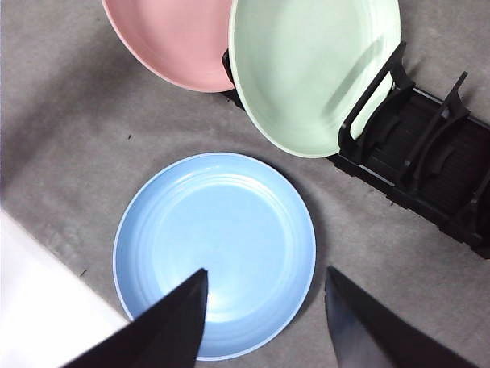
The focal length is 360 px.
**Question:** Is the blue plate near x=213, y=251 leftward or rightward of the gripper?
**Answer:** My answer: left.

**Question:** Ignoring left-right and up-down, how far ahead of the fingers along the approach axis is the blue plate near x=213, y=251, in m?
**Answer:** Approximately 0.222 meters.

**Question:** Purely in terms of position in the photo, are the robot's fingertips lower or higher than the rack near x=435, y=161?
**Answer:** The robot's fingertips are lower in the photo.

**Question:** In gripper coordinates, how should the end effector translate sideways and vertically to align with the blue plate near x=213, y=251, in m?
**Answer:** To line the gripper up with the blue plate near x=213, y=251 in its own frame, it should move 0.052 meters left and 0.119 meters down.

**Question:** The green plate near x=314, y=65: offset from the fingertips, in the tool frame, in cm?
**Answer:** Move the gripper 4.9 centimeters right, 5.9 centimeters up and 27.2 centimeters forward.

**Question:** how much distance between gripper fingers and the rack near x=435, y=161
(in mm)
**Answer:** 298 millimeters in a straight line.

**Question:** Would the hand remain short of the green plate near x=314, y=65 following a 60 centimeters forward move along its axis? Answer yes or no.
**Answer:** No

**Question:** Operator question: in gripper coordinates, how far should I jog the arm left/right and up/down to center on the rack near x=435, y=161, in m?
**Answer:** In the gripper's frame, pointing the fingers straight at the rack near x=435, y=161 calls for a shift of 0.169 meters right and 0.030 meters down.

